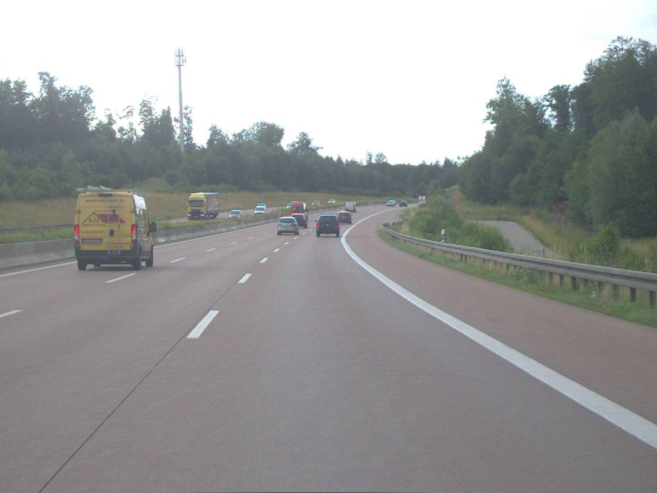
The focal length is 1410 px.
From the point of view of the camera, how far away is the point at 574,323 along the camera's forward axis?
22.1 m

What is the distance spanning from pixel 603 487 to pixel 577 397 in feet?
14.1

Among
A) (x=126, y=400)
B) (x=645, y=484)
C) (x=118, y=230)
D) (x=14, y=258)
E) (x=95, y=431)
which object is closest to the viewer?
(x=645, y=484)

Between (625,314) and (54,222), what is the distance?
1682 inches

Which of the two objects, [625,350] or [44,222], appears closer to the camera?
[625,350]

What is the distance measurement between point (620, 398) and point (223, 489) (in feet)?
17.6

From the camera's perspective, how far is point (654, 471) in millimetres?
8846

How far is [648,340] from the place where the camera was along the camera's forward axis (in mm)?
18913

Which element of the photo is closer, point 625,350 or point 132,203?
point 625,350

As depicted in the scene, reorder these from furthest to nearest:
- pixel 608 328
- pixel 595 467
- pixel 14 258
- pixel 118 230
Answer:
pixel 14 258 → pixel 118 230 → pixel 608 328 → pixel 595 467

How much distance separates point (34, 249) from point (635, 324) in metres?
31.3

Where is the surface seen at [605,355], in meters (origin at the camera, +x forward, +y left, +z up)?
(16.77, -3.29, -1.28)

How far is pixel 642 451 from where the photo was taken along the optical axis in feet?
31.7

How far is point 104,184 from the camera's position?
42.9 m

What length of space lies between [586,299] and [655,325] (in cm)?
577

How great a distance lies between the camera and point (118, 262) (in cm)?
4374

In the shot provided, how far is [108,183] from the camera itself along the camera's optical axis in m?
43.1

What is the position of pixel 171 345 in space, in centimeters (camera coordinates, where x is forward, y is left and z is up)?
(1792, 200, -125)

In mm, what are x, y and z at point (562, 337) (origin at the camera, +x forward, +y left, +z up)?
(19249, -3186, -1237)

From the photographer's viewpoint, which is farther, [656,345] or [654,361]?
[656,345]

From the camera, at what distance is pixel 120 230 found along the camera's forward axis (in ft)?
140

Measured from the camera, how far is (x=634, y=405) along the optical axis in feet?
39.6

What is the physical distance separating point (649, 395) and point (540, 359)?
3359 mm
